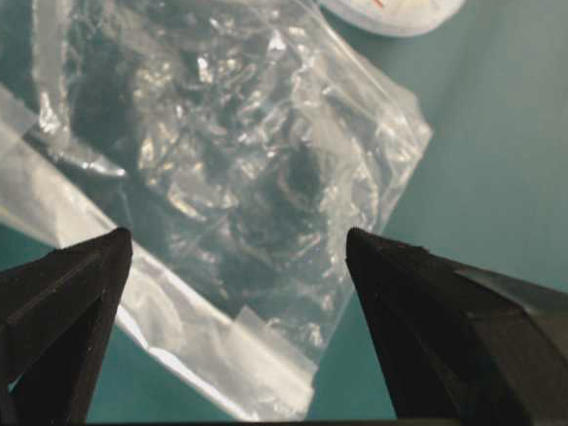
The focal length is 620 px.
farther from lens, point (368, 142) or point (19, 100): Point (368, 142)
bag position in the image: (226, 157)
